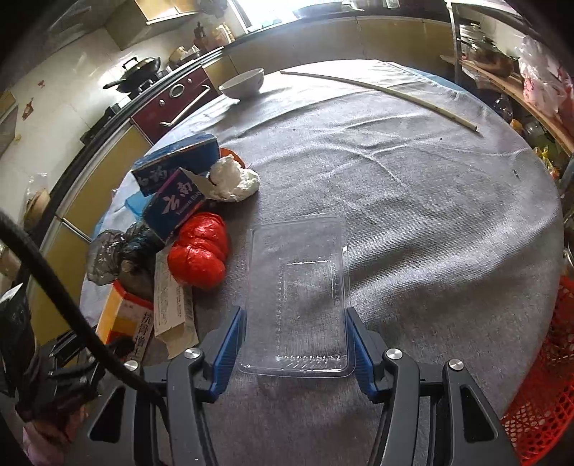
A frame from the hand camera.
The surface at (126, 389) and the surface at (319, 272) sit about 14.2 cm from each other.
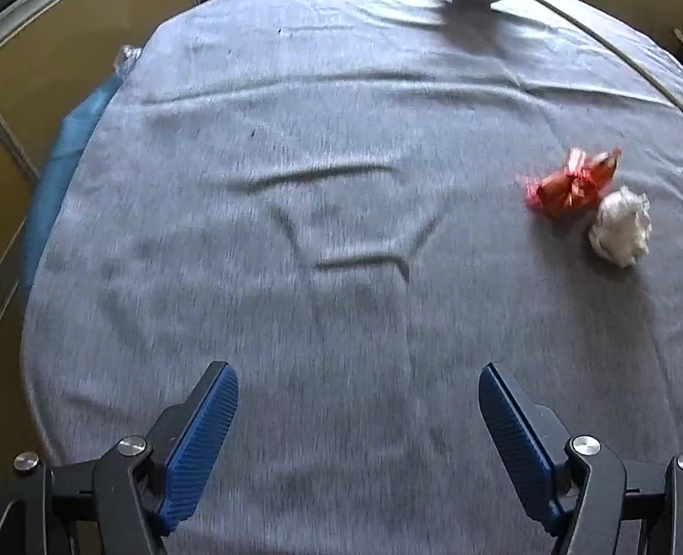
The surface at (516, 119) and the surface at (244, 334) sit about 26.0 cm from each other.
